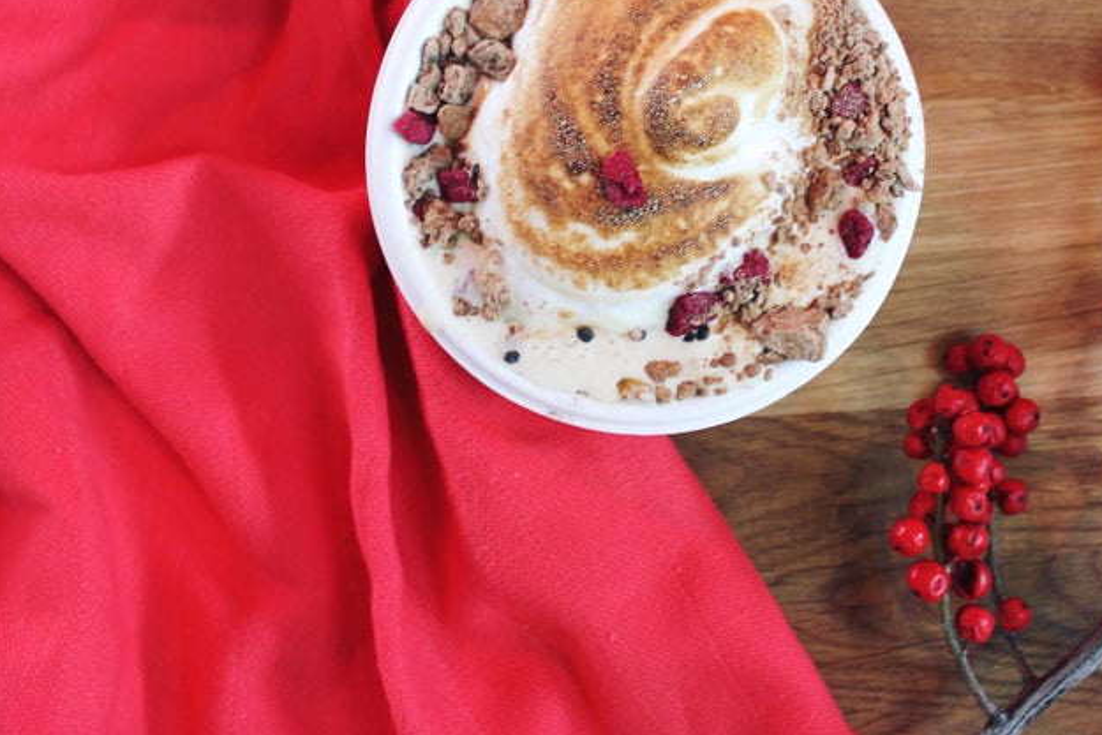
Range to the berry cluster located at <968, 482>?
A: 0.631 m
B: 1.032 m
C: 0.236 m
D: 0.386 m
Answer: D
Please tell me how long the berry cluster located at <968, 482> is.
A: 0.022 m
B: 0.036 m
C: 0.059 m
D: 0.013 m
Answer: C
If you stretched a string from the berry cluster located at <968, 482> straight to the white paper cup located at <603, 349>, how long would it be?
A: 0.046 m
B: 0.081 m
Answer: B
